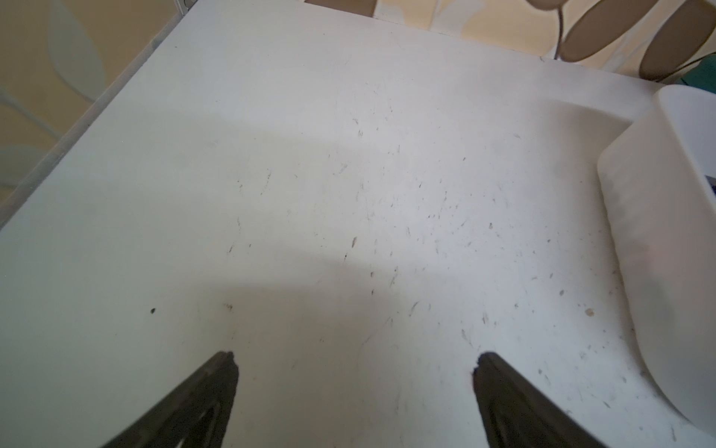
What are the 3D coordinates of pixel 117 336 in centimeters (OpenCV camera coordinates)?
(-12.4, 5.5, 12.9)

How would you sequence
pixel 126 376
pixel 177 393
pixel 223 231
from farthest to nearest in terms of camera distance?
pixel 223 231 → pixel 126 376 → pixel 177 393

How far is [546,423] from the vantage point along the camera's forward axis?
0.062m

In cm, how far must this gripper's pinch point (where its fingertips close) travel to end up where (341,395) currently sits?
5.1

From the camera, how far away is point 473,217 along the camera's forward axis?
0.627 feet

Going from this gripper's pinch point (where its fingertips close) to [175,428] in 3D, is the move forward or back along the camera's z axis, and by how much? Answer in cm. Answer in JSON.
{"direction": "back", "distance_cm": 3.1}

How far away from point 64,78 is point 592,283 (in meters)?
0.450

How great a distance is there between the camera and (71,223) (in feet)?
0.499

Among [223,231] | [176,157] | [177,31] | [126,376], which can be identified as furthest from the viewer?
[177,31]

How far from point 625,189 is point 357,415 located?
23.7 cm

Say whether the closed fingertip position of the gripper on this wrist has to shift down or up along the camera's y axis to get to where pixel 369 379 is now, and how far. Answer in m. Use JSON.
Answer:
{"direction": "down", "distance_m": 0.030}

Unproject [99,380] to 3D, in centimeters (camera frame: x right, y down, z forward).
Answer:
(-12.4, 7.2, 12.1)

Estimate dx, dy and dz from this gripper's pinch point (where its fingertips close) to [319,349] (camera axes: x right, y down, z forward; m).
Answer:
(-0.021, 0.016, 0.044)

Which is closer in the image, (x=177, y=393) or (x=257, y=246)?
(x=177, y=393)

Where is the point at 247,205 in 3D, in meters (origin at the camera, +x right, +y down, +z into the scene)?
(-0.076, -0.011, 0.174)

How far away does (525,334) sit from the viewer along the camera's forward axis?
15.6cm

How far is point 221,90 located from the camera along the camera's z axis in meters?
0.224

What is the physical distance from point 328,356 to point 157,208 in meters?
0.142

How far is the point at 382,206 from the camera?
18.5cm

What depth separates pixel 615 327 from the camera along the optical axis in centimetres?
16.8

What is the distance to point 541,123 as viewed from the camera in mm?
263

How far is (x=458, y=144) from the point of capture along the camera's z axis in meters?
0.228

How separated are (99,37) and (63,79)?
0.185ft

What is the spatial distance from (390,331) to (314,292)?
50 mm

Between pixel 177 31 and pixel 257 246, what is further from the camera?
pixel 177 31

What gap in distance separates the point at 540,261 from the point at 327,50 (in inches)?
11.02

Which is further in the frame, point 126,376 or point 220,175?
point 220,175
